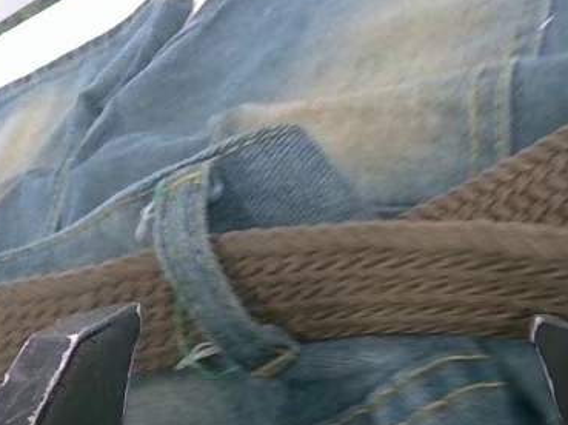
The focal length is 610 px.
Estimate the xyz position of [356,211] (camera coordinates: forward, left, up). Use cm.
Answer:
(15.7, -1.9, 0.0)

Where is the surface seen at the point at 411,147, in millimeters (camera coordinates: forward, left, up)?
(167, -35, 18)

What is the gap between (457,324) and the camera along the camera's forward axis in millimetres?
108

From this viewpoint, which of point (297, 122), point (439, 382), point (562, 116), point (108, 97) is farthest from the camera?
point (108, 97)

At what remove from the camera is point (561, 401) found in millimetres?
91

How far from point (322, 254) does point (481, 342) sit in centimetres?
3.4

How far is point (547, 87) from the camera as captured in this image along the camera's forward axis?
16.1 centimetres

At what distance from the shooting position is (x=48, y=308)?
0.143 m

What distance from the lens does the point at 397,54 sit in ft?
0.723

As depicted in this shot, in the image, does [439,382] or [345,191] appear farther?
[345,191]

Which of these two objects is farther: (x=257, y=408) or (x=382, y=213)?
(x=382, y=213)

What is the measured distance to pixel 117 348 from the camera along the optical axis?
0.300 feet

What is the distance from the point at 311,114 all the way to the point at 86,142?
5.38 inches

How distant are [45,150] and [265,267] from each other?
0.841ft

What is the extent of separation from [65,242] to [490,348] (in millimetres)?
143

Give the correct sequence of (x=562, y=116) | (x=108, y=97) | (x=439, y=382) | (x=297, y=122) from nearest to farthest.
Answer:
(x=439, y=382), (x=562, y=116), (x=297, y=122), (x=108, y=97)

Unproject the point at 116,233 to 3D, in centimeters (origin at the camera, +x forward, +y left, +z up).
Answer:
(18.3, 5.0, -0.6)

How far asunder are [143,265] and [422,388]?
0.067m

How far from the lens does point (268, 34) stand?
0.288 m

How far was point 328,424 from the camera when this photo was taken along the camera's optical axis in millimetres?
112

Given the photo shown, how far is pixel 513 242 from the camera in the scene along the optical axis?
102 millimetres

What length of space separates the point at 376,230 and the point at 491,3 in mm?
137

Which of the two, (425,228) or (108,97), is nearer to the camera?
(425,228)
